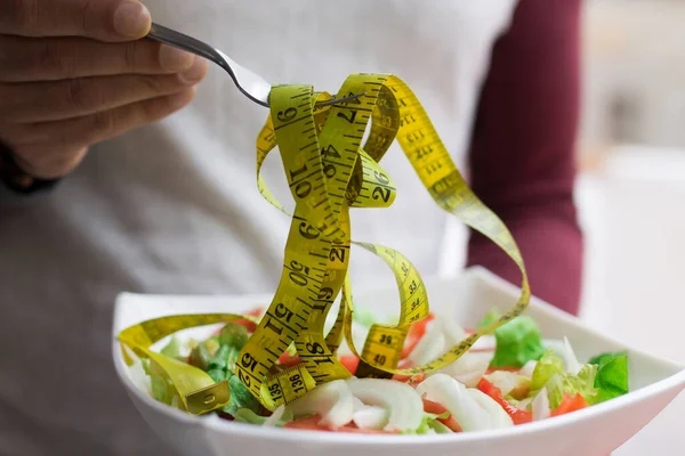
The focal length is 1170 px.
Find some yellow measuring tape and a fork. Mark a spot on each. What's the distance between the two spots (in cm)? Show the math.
Yellow measuring tape: pixel (329, 242), depth ≈ 52.8 cm
Fork: pixel (227, 64), depth ≈ 55.4 cm
Difference across the image ≈ 9.7 cm
Depth difference = 55.4 - 52.8 = 2.6 cm
Straight-line distance = √(difference across the image² + depth difference²) = √(9.7² + 2.6²) = 10.0 cm
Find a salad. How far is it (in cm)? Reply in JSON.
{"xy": [419, 398], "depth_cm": 52.3}
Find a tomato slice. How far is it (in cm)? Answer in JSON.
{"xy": [505, 404], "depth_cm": 53.9}
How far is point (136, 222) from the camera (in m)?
0.806
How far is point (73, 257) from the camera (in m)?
0.800
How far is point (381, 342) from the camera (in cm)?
59.5
